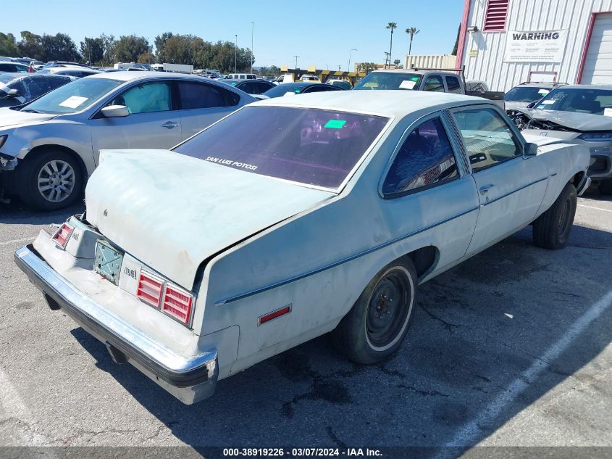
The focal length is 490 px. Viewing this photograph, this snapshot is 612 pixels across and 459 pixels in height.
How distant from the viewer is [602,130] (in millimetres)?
7680

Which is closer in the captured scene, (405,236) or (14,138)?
(405,236)

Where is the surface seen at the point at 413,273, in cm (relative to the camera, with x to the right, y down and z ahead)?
(68, 28, 307)

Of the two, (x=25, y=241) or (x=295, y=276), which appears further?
(x=25, y=241)

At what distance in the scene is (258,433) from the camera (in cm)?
242

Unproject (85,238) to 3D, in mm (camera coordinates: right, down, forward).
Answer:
(-1242, 49, 2742)

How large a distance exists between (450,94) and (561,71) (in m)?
16.4

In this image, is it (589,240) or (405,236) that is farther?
(589,240)

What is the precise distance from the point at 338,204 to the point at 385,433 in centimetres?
119

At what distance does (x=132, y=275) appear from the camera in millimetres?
2383

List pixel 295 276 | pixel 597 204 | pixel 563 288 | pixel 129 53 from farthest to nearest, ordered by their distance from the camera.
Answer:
pixel 129 53
pixel 597 204
pixel 563 288
pixel 295 276

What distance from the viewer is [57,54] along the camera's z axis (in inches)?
2675

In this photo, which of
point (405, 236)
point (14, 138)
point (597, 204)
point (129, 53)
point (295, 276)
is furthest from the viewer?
point (129, 53)

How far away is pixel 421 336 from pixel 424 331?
8 cm

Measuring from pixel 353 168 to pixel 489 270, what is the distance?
2485mm

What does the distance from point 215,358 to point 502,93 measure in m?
11.8

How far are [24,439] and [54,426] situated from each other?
0.14 meters

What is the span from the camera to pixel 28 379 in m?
2.74

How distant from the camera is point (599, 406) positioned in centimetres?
274

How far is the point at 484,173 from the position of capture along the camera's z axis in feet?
11.9

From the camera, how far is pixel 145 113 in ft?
20.7

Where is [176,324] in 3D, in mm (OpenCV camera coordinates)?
(-566, 414, 2123)

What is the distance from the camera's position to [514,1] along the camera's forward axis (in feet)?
58.9
